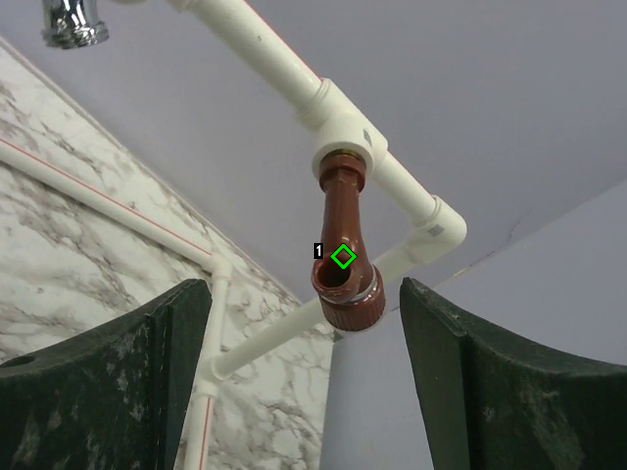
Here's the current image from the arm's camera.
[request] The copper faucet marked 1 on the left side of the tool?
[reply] no
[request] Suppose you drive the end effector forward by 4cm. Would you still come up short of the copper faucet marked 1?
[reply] no
